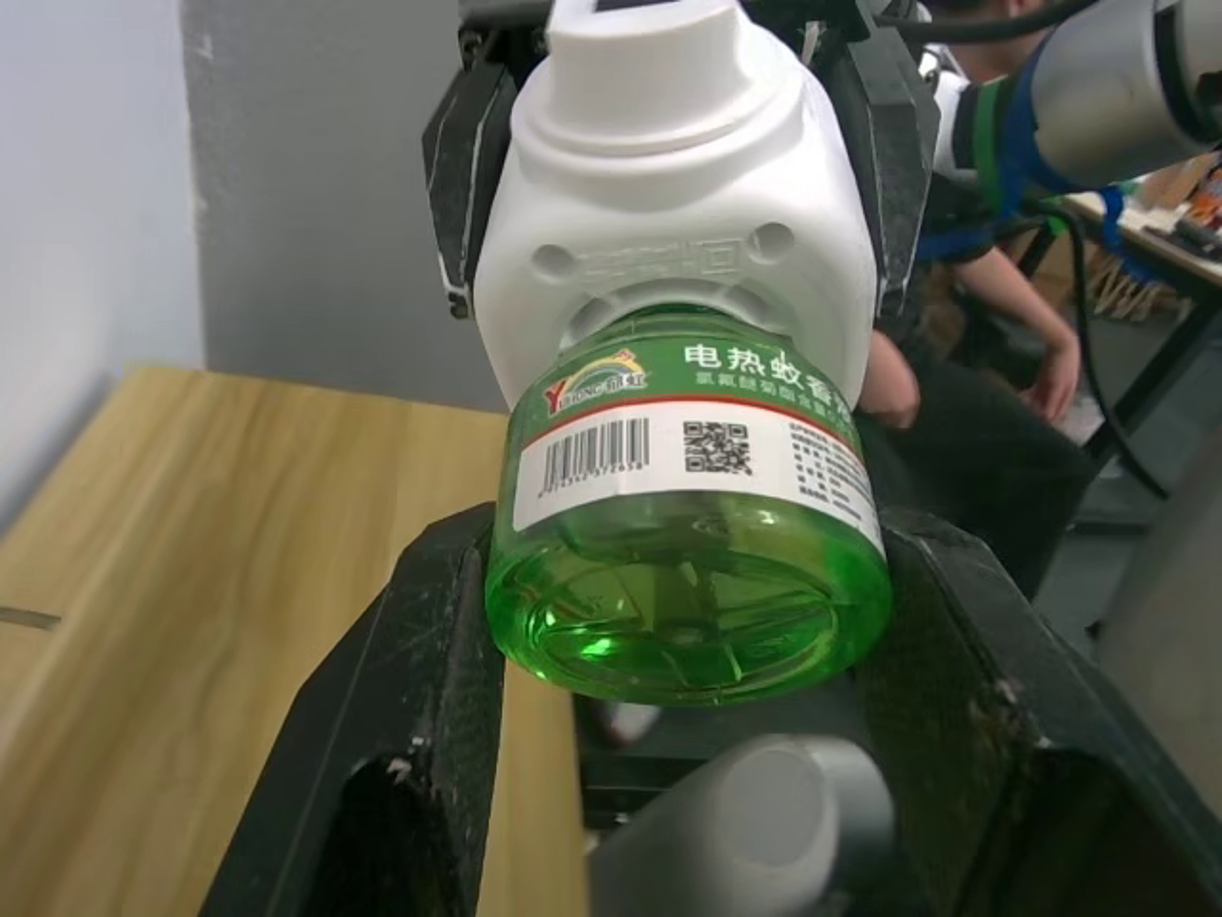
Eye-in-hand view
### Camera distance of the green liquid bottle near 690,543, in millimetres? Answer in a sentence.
Relative to the camera, the green liquid bottle near 690,543 sits at a depth of 65 millimetres.

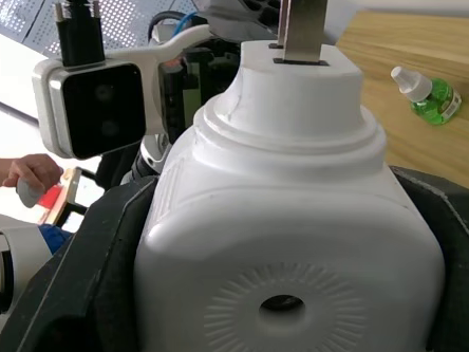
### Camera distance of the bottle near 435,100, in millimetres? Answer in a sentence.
Relative to the camera, the bottle near 435,100 sits at a depth of 427 millimetres.

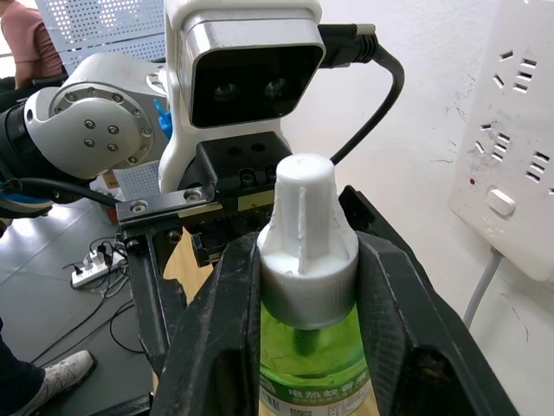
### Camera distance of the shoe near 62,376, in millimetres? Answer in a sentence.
Relative to the camera, the shoe near 62,376 sits at a depth of 935 millimetres.

